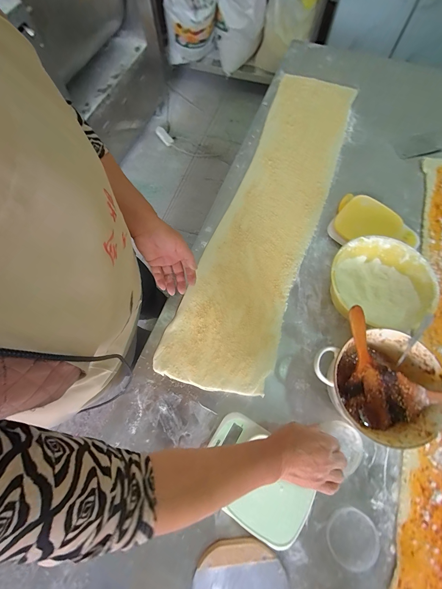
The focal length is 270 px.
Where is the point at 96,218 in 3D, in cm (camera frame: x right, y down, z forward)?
(-11.4, -6.9, 24.7)

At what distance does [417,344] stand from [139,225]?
1.802 ft

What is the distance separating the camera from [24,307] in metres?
0.190

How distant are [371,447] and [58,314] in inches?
23.13

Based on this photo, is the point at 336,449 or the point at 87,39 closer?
the point at 336,449

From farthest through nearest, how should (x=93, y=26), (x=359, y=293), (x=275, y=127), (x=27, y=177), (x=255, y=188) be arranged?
(x=93, y=26) > (x=275, y=127) > (x=255, y=188) > (x=359, y=293) > (x=27, y=177)

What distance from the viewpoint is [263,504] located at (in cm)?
45.8

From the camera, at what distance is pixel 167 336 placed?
0.589 m

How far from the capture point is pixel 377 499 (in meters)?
0.485

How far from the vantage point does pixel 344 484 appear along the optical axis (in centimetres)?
49.5

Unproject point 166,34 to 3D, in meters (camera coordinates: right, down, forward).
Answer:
(-0.367, -1.753, 1.820)

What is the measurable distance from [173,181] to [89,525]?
1778 millimetres

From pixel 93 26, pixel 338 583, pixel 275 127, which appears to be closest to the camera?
pixel 338 583

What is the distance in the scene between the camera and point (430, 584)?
1.430 feet

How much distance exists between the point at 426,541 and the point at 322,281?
1.631ft

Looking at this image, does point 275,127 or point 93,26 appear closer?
point 275,127

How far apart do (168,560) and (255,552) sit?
148mm

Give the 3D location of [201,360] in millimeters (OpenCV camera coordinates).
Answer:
(-40, 138, 564)

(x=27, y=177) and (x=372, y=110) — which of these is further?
(x=372, y=110)

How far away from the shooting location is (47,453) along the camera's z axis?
0.213m

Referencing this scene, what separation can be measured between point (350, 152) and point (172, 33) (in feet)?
5.781

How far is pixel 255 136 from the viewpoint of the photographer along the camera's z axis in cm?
82.0

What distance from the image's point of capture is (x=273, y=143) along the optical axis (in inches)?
30.89
